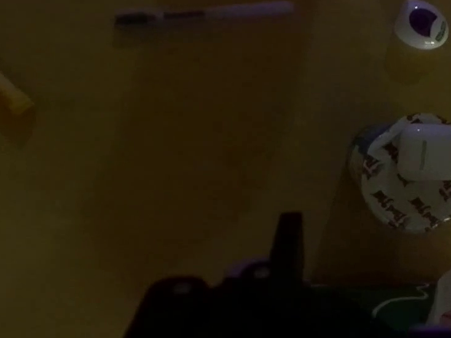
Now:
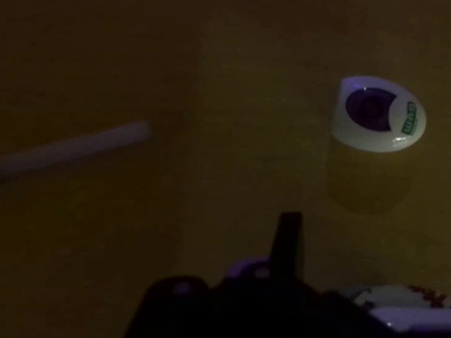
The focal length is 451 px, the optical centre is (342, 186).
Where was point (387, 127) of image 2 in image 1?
[428, 34]
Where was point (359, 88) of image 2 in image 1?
[417, 7]
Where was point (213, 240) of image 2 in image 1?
[317, 82]
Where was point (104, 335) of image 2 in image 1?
[251, 124]
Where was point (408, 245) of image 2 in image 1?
[422, 106]
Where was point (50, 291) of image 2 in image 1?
[224, 93]
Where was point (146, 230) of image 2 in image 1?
[281, 69]
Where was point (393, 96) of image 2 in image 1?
[435, 16]
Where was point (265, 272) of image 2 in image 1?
on the gripper
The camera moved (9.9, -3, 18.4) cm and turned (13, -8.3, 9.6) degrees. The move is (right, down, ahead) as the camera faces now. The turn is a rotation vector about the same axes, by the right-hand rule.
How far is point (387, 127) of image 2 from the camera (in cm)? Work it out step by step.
In image 1: (428, 34)
Lens distortion: small
With the camera's turn undone = (428, 34) rotated by (-13, 8.3, -9.6) degrees = (473, 121)
Shift in x = 473 − 387 = 86 px
Pixels from centre = 473 − 342 = 131 px
Depth = (focal length × move right − pixels from centre × move ahead) ÷ shift = (451 × 9.9 − 131 × 18.4) ÷ 86 = (4464.9 − 2410.4) ÷ 86 = 2054.5 ÷ 86 = 23.9 cm
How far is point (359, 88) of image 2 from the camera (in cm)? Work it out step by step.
In image 1: (417, 7)
Lens distortion: small
With the camera's turn undone = (417, 7) rotated by (-13, 8.3, -9.6) degrees = (457, 99)
Shift in x = 457 − 359 = 98 px
Pixels from centre = 457 − 342 = 115 px
Depth = (focal length × move right − pixels from centre × move ahead) ÷ shift = (451 × 9.9 − 115 × 18.4) ÷ 98 = (4464.9 − 2116) ÷ 98 = 2348.9 ÷ 98 = 24.0 cm
